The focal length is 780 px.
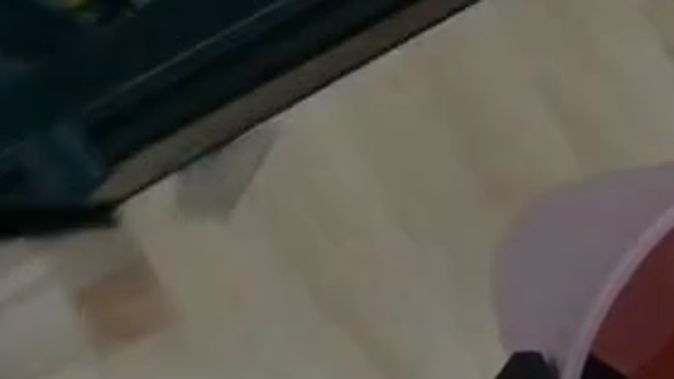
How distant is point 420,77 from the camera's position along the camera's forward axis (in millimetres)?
276

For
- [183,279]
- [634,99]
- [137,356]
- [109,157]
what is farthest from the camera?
[137,356]

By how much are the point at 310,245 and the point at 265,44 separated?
80 millimetres

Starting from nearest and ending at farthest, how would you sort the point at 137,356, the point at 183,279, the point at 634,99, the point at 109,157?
1. the point at 634,99
2. the point at 183,279
3. the point at 109,157
4. the point at 137,356

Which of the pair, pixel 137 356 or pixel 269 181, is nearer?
pixel 269 181

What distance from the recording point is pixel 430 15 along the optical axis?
29.2 cm

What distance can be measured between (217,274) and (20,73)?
0.346 feet

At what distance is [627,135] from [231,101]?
0.148 meters

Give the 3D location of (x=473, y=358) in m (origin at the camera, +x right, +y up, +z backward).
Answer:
(0.049, -0.061, -0.274)

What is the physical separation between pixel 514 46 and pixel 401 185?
0.063 m

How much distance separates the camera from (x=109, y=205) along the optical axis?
0.338 metres

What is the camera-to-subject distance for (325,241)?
0.926 ft

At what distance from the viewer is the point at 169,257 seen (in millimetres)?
292

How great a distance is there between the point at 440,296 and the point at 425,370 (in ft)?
0.091

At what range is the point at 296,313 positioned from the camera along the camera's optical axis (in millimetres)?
285

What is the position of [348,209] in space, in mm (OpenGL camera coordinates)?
(5, -8, -281)

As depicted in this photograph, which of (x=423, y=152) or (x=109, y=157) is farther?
(x=109, y=157)

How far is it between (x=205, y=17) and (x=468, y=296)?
0.144 m

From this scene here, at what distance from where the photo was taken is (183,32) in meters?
0.314

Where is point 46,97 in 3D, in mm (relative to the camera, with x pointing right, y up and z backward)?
(-104, 33, -315)

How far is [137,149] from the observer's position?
0.316 metres

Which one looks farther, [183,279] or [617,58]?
[183,279]

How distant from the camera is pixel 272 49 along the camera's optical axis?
30.7 centimetres
